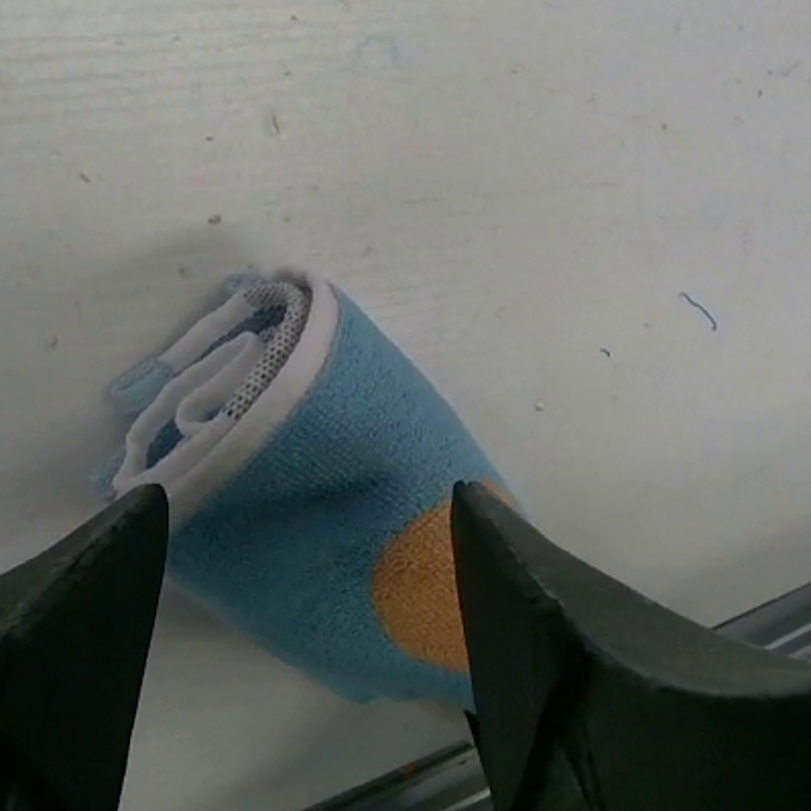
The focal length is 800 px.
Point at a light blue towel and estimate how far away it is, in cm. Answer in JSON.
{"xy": [303, 480], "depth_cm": 16.3}
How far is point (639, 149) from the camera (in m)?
0.258
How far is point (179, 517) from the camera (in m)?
0.162
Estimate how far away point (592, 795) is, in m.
0.068
